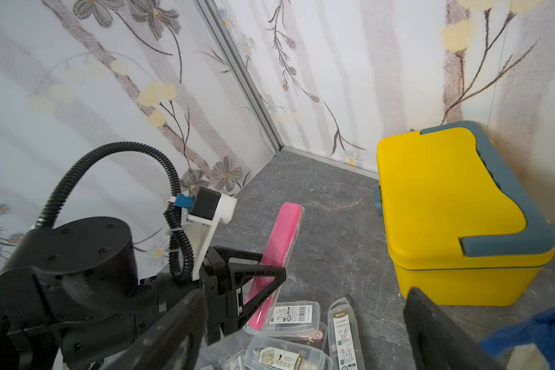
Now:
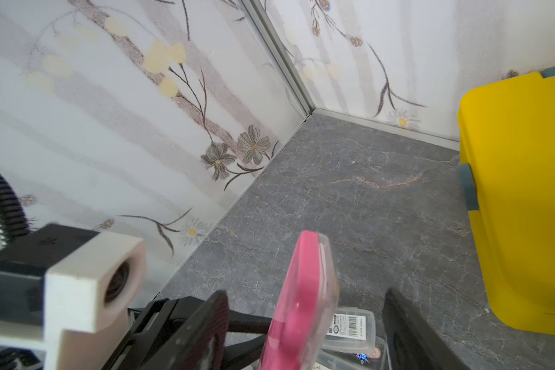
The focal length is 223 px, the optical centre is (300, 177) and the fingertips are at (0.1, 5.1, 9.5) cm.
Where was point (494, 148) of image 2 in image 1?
[392, 175]
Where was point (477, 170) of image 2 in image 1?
[382, 189]
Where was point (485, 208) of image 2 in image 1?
[384, 212]
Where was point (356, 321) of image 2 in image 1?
[305, 310]
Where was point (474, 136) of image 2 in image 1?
[382, 167]
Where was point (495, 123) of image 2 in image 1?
[394, 160]
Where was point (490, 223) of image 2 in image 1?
[386, 222]
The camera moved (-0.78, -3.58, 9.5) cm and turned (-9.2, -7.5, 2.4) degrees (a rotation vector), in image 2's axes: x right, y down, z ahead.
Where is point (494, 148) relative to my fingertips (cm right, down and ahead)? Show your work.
In image 1: (392, 175)
Lens distortion: small
Without the rotation = (392, 175) rotated by (9.2, 7.5, -2.4) degrees = (429, 133)
Disparity in x = 429 - 494 = -65 px
Pixels from centre = 429 - 300 = 129 px
Depth = (focal length * move right - pixels from centre * move ahead) / disparity = (223 * (-0.78) - 129 * 9.5) / (-65) = (-173.94 - 1225.5) / (-65) = -1399.44 / (-65) = 21.5 cm
Right of the camera ~ 18.7 cm
Down from the camera ~ -2.6 cm
Offset = (right, down, depth) - fingertips = (18.7, -2.6, 21.5) - (0.1, 5.1, 9.5) = (18.6, -7.7, 12.0) cm
If I closed now, would that point be between the fingertips? no
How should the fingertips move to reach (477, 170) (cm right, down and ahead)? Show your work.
In image 1: (382, 189)
Lens distortion: small
Without the rotation = (382, 189) rotated by (9.2, 7.5, -2.4) degrees = (417, 148)
Disparity in x = 417 - 477 = -60 px
Pixels from centre = 417 - 300 = 117 px
Depth = (focal length * move right - pixels from centre * move ahead) / disparity = (223 * (-0.78) - 117 * 9.5) / (-60) = (-173.94 - 1111.5) / (-60) = -1285.44 / (-60) = 21.4 cm
Right of the camera = (x - centre x) * depth / focal length = (477 - 300) * 21.4 / 223 = 17.0 cm
Down from the camera = (y - centre y) * depth / focal length = (170 - 177) * 21.4 / 223 = -0.7 cm
Offset = (right, down, depth) - fingertips = (17.0, -0.7, 21.4) - (0.1, 5.1, 9.5) = (16.9, -5.8, 11.9) cm
If I closed now, would that point be between the fingertips? no
